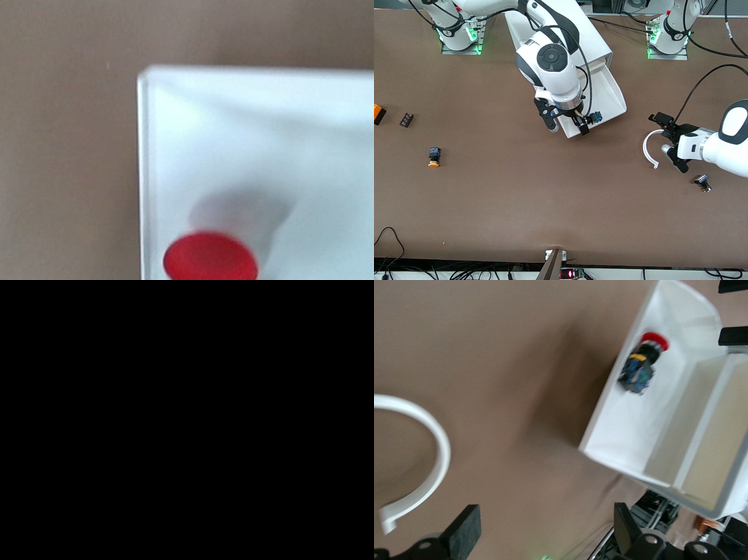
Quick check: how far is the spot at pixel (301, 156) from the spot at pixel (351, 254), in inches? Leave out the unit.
2.0

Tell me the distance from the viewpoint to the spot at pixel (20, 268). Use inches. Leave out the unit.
17.1

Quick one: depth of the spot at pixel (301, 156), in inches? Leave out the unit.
8.3

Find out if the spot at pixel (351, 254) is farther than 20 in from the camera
No

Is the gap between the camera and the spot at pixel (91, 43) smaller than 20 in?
Yes

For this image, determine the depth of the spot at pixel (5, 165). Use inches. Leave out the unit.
15.8

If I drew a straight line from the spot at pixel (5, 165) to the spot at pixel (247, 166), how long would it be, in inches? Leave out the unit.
9.7

